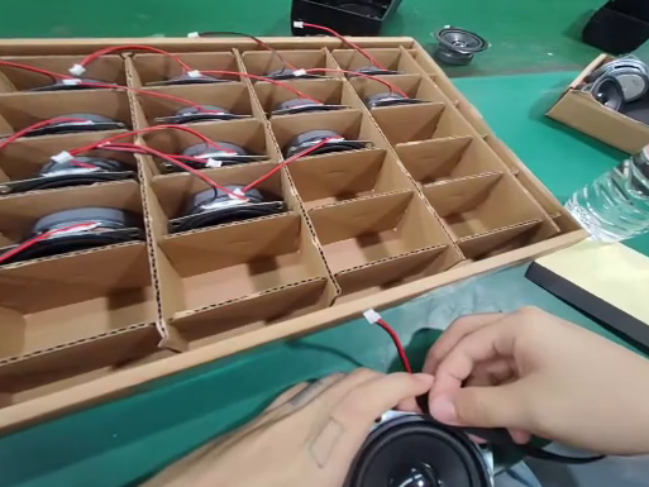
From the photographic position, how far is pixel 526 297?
28.3cm

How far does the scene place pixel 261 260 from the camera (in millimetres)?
279

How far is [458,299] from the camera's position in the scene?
279 mm

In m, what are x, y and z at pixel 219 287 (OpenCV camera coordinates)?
(-0.061, 0.032, 0.273)

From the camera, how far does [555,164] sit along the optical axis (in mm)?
368

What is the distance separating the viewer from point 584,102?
34.0cm

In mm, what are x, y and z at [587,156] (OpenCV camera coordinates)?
(280, -117, 366)

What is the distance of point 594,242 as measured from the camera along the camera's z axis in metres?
0.311

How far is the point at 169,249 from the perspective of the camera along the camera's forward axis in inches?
8.83

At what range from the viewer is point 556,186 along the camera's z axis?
1.188 ft

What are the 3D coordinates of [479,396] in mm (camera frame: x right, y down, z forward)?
(72, 89, 195)

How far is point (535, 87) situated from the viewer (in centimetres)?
42.1

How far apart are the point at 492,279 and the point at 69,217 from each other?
0.269 m
